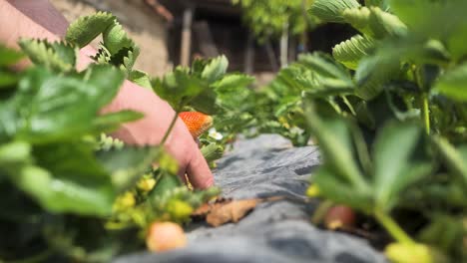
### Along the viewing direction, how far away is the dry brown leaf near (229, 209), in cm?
55.6 cm

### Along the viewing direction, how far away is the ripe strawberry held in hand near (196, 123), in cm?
76.2 cm

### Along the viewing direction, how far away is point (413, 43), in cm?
45.2 cm

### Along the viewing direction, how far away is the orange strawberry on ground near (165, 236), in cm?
46.7 cm

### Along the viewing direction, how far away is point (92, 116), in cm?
46.0 cm

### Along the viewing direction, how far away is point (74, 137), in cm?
45.9 cm

